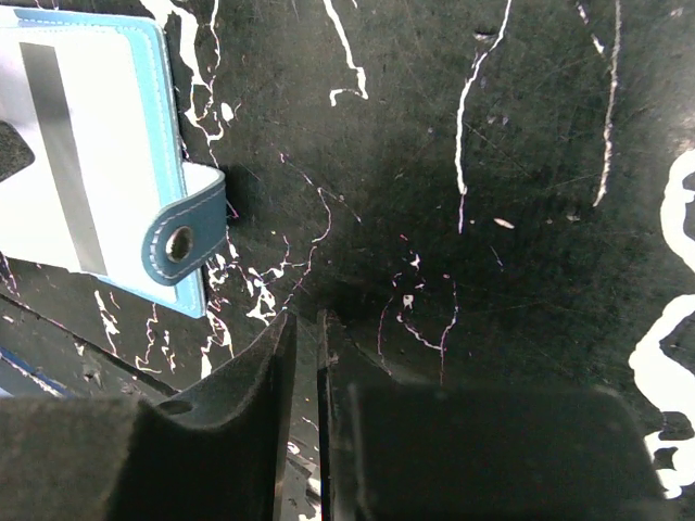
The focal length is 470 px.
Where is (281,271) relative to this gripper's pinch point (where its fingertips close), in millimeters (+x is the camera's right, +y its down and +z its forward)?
(-7, -15, 3)

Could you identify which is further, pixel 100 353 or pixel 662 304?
pixel 100 353

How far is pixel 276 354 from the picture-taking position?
10.7cm

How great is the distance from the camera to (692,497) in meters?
0.122

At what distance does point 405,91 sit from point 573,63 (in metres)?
0.033

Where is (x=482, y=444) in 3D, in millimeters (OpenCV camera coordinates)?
(9, 12, 31)

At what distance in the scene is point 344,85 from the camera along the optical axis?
11.1 centimetres

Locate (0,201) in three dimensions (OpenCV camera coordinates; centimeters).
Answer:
(-14.0, -2.4, 18.3)

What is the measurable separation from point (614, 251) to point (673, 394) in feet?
0.129

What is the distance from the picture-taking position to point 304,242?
14.1cm

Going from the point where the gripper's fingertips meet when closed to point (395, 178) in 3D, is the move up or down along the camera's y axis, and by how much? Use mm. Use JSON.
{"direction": "up", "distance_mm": 39}

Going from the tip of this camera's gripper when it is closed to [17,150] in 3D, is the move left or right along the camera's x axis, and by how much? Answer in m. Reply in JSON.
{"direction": "left", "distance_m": 0.076}

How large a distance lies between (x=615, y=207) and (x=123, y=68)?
0.132m

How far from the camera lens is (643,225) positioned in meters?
0.096

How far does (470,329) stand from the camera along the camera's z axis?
0.421 feet

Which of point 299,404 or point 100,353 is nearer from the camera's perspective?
point 299,404

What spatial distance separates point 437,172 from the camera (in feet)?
0.363

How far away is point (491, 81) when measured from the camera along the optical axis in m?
0.096

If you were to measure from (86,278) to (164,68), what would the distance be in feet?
0.417

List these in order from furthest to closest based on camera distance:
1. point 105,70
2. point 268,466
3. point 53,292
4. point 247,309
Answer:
point 53,292 > point 247,309 > point 105,70 > point 268,466

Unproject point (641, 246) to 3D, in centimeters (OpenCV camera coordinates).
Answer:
(6.0, -0.3, 9.8)

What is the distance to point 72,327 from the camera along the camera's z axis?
25.2 centimetres

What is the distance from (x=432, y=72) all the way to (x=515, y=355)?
7.5 cm

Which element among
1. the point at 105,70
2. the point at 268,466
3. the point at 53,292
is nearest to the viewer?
the point at 268,466

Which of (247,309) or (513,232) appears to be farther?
(247,309)

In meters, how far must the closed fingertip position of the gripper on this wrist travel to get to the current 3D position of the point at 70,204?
0.097
